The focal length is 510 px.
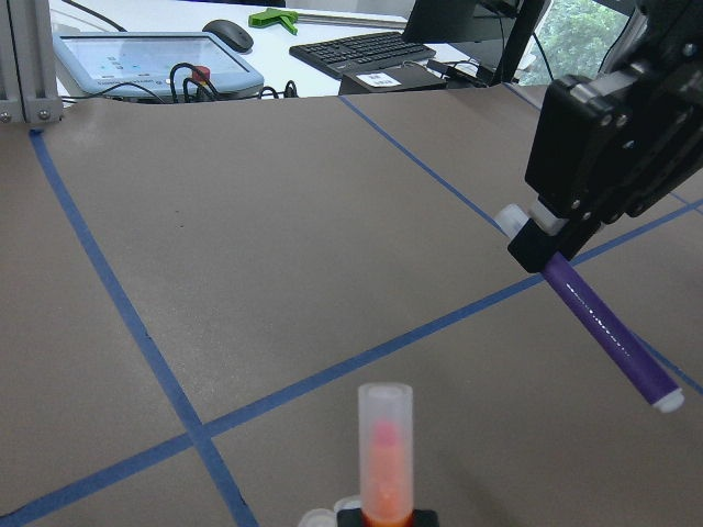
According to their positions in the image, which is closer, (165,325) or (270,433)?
(270,433)

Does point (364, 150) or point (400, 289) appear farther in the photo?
point (364, 150)

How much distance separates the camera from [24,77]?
0.461 metres

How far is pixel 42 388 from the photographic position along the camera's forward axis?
0.980ft

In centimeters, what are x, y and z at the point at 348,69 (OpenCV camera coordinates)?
(-0.6, -41.5, 108.0)

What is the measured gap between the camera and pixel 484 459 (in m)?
0.341

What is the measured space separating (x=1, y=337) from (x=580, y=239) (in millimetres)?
347

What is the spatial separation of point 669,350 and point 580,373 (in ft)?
0.415

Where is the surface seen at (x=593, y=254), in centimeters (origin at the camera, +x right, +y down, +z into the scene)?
(27.9, -1.3, 58.8)

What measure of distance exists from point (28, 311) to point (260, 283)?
0.160 meters

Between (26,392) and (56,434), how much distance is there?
0.113 ft

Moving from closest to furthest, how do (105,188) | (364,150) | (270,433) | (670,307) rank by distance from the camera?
(270,433), (105,188), (670,307), (364,150)

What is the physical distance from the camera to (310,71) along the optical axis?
1.067 meters

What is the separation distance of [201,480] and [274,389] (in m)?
0.075

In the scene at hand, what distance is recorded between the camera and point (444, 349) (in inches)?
16.11

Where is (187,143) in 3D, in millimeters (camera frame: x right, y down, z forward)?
(-174, -130, 540)

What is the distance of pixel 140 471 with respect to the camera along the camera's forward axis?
10.92 inches

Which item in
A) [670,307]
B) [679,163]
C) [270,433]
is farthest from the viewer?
[670,307]

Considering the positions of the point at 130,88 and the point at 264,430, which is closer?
the point at 264,430

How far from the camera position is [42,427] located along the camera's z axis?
0.924ft

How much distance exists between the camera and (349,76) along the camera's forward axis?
3.016 feet

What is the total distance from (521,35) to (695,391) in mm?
850

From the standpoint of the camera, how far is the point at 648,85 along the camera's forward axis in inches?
8.27
